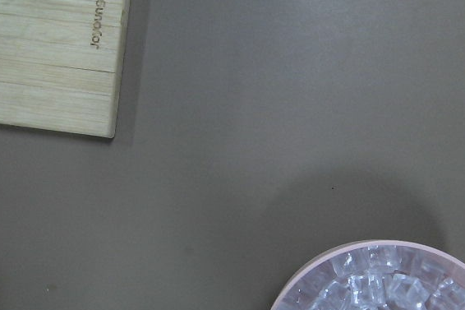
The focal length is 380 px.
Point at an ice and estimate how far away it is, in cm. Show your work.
Location: (366, 286)
Opposite edges: (350, 292), (383, 287)
Size in the image = √((383 − 350)² + (292 − 287)²) = 33 px
True size ≈ 2.7 cm
Distance from the camera = focal length × true size / size in the image = 380 × 2.7 / 33 = 31.1 cm
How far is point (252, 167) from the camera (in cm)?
38.5
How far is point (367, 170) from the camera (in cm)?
37.8
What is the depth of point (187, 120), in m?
0.388
